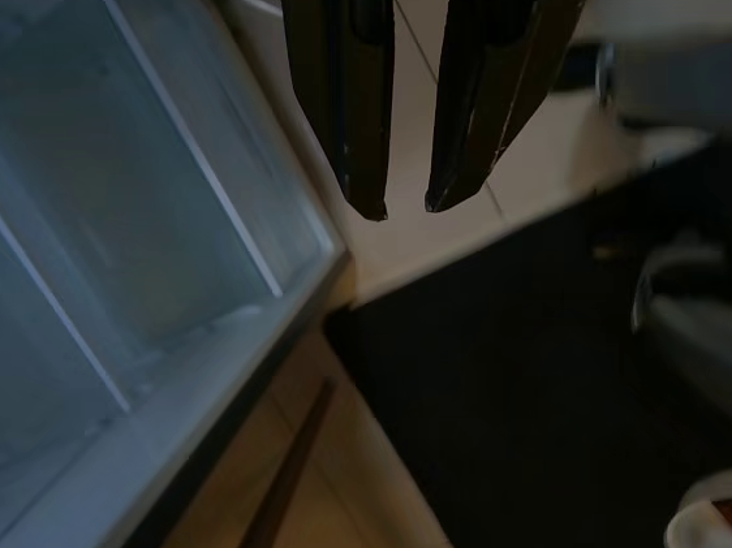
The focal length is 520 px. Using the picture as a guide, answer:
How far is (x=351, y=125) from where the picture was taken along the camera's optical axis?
7.7 centimetres

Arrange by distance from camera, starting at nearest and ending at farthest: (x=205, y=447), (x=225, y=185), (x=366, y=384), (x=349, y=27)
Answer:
(x=349, y=27) < (x=205, y=447) < (x=225, y=185) < (x=366, y=384)

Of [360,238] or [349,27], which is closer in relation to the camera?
[349,27]

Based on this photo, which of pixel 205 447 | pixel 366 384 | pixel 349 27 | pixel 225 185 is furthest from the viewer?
pixel 366 384

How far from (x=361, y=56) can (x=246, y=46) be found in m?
0.880

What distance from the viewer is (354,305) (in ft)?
3.020

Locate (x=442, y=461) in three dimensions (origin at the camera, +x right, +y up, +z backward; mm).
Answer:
(143, -353, -967)

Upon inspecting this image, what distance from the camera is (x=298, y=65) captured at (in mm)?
72

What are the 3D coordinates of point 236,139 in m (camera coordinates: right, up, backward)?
(-0.188, 0.194, -0.746)

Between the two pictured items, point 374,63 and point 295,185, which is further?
point 295,185

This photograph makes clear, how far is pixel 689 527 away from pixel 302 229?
0.629 m

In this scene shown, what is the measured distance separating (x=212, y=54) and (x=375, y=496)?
863mm

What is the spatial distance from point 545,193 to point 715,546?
49.9cm

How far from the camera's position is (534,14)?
6.5 cm

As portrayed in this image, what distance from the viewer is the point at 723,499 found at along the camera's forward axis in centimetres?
50.8

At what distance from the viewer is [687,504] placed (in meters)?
0.527

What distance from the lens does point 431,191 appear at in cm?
9.8

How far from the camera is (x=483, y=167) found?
86 mm

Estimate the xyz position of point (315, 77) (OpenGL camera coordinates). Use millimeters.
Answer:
(-7, 27, -72)

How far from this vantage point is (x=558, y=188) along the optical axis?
0.801m

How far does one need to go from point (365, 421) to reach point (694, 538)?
1.867 ft

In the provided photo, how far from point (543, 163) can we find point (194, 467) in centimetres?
64.8
